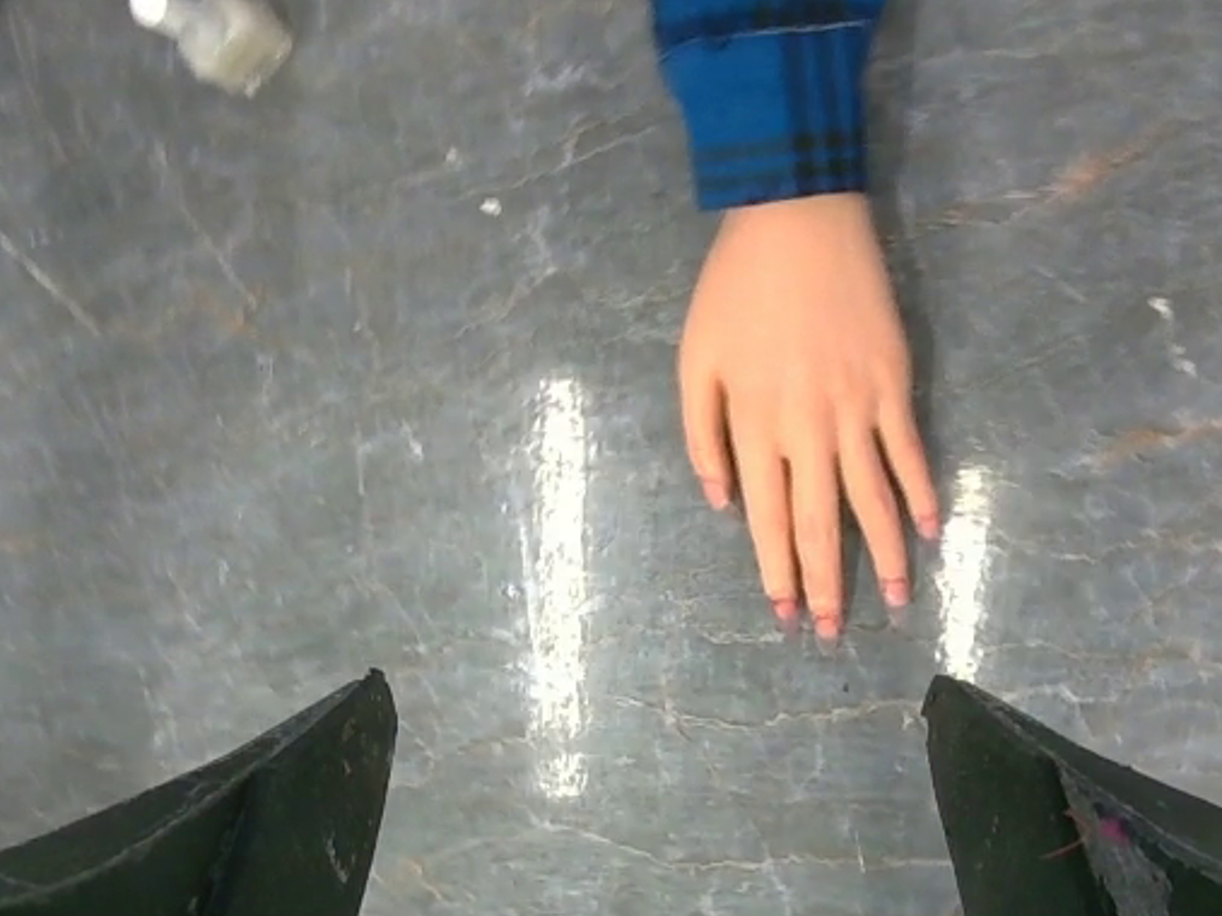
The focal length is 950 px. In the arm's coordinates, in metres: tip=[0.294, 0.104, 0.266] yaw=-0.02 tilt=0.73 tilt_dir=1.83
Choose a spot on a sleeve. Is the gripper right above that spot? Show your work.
Sleeve: at (762, 66)
Where the gripper would land: (805, 524)
Gap right in the image ≈ -0.013 m
Gap up in the image ≈ 0.157 m
Image right, in the arm's axes = (cos(yaw), sin(yaw)) = (cos(-0.02), sin(-0.02)) = (1.000, -0.020)
Image up, in the arm's axes = (-sin(yaw), cos(yaw)) = (0.020, 1.000)
Move = gap right × image right + gap up × image up = -0.013 × (1.000, -0.020) + 0.157 × (0.020, 1.000) = (-0.010, 0.157) m
New position = tip + move = (0.294, 0.104) + (-0.010, 0.157) = (0.284, 0.261) m
Distance to move = √((-0.010)² + 0.157²) = 0.157 m
Lined up (within 0.02 m)? 0.157 ≥ 0.02, so no
